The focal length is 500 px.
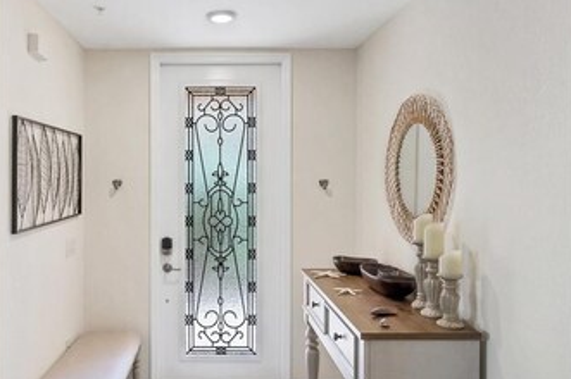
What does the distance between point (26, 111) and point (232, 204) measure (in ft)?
5.34

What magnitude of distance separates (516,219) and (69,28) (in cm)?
253

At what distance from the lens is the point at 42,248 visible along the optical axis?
8.31ft

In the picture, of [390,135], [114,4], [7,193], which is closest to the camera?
[7,193]

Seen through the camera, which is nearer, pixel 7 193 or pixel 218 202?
pixel 7 193

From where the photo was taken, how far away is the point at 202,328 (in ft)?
11.8

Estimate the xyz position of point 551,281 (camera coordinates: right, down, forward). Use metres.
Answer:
(0.77, 0.27, 1.66)

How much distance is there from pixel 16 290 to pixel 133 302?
1309 millimetres

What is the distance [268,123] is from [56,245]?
1.65 meters

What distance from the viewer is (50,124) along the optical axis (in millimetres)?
2652

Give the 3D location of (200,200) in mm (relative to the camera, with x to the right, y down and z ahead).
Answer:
(-617, 78, 3539)

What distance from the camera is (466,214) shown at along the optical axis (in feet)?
7.20

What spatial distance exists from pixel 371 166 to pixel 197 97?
4.19 feet

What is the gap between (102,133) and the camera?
11.1ft

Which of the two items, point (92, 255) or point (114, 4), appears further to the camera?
point (92, 255)

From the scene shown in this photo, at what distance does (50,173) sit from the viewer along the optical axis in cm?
257

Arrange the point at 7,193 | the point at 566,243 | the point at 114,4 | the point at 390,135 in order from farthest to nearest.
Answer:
the point at 390,135
the point at 114,4
the point at 7,193
the point at 566,243

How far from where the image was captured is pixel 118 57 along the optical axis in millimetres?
3364

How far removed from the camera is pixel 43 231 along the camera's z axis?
2.56 meters

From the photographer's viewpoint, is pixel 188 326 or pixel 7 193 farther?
pixel 188 326

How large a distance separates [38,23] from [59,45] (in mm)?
364

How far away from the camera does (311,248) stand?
3.65m

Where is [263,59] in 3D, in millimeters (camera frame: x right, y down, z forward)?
(-175, -912, 3509)
